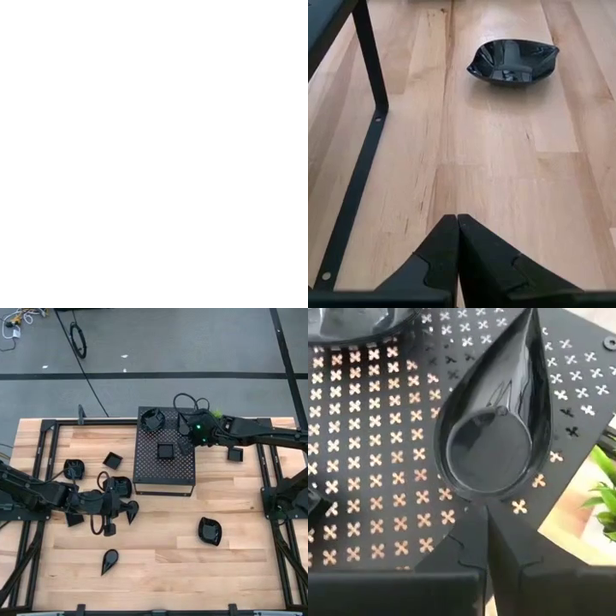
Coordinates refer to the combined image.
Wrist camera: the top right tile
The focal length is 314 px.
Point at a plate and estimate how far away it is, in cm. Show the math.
Location: (514, 60)
Endpoints: (473, 58), (555, 65)
Apparent size = √((555 − 473)² + (65 − 58)²) = 82 px
Actual size ≈ 9.2 cm
Depth = focal length × actual size / apparent size = 314 × 9.2 / 82 = 35.2 cm
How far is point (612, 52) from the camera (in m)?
0.395
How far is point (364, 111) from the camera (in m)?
0.352
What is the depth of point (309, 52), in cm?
17.4
